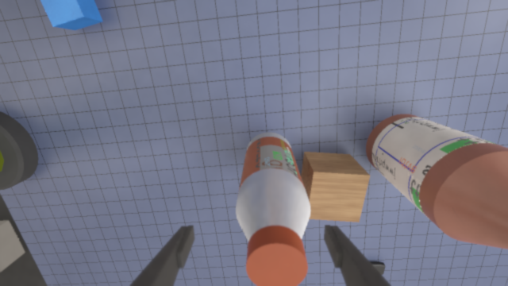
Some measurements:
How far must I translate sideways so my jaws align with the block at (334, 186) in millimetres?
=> 68 mm to the right, roughly.
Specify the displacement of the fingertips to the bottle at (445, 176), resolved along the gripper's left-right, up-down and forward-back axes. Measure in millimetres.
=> Head 116 mm to the right, 5 mm up and 48 mm forward.
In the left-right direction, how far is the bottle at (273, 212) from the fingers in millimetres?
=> It's 8 mm to the right.
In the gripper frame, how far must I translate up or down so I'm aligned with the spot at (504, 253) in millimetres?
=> 144 mm down in the wrist view.
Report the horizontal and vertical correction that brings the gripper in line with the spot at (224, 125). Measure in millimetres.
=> You'd go 36 mm to the left and 14 mm up.
